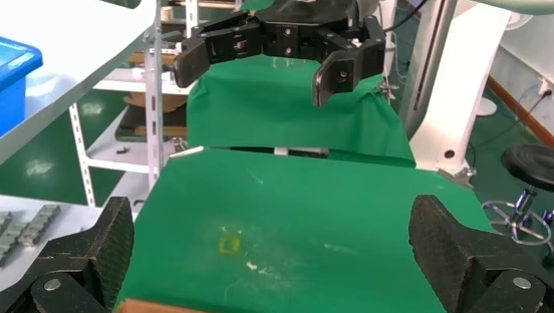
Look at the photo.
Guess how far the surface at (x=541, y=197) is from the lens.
That's 245.7 centimeters.
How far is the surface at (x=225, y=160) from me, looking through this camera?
It's 86.1 centimeters away.
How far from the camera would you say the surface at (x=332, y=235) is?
The depth is 70.2 centimeters.
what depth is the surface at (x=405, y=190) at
It's about 83.5 centimeters away.
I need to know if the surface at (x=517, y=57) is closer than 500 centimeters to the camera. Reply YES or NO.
YES
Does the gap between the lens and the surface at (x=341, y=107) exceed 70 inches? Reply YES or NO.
NO
